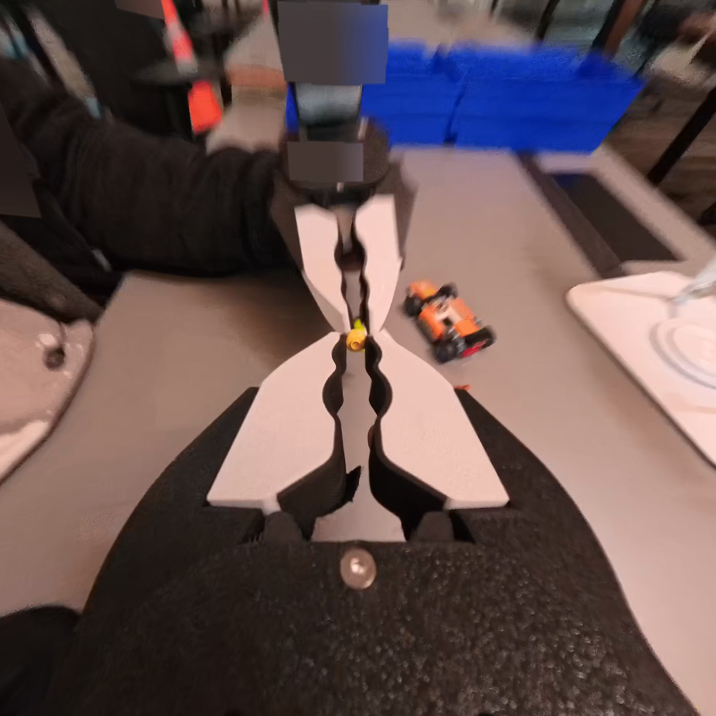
Which is farther out, point x=559, y=34 or point x=383, y=119?
Point x=559, y=34 is deeper.

Please compute the straight-line distance between point x=61, y=48 and point x=42, y=451.
About 471.4cm.

What is the depth value of point x=527, y=171?
53.4cm.

Need depth of point x=235, y=116 from the camera.
Somewhere near 63.9cm.

Point x=61, y=48 nearer to the lens than point x=42, y=451? Return a boolean.
false

Depth of point x=420, y=123 from the viewer?
Close to 53.0cm.

What's the distance between point x=527, y=171 and point x=383, y=119?
Around 27.1cm.

